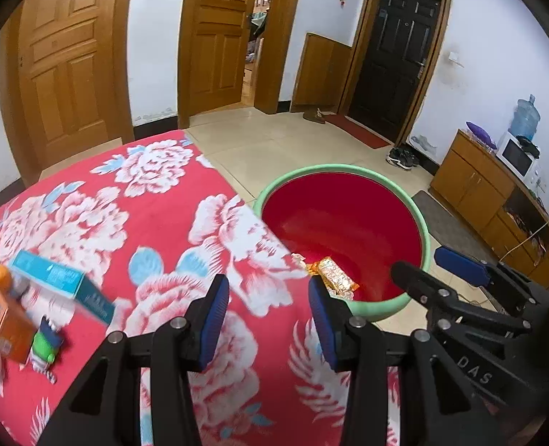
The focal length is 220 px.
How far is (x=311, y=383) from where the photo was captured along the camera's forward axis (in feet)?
0.386

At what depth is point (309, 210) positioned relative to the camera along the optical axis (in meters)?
0.388

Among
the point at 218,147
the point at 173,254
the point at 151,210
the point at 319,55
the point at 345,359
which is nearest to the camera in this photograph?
the point at 345,359

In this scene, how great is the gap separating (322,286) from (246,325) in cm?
6.8

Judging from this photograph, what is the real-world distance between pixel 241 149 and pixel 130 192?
1257 mm

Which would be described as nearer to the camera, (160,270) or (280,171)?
(160,270)

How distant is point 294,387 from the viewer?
0.377 feet

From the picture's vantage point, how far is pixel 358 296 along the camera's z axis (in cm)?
41.4

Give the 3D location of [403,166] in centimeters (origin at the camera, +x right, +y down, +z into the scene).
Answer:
(109.4, -47.5, 161.3)

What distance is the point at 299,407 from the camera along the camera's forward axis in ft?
0.346

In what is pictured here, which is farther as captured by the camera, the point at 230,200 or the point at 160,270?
the point at 230,200

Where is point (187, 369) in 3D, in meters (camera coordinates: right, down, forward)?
(-0.031, 0.052, 0.062)

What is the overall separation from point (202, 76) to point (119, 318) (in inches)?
78.99

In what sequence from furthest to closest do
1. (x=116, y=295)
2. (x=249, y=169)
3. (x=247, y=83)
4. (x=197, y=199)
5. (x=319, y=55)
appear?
(x=247, y=83)
(x=319, y=55)
(x=249, y=169)
(x=197, y=199)
(x=116, y=295)

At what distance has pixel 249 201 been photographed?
3.436 feet

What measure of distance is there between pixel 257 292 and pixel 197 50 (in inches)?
76.18

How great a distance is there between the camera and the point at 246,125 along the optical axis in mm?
1693

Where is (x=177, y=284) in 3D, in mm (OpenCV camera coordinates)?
(-74, 47, 154)

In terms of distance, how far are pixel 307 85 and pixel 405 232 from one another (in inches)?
84.88

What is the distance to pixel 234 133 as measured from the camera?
61.18 inches

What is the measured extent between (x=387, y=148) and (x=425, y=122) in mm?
501

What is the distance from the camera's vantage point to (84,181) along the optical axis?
21.4cm

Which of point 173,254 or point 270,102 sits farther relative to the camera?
point 270,102
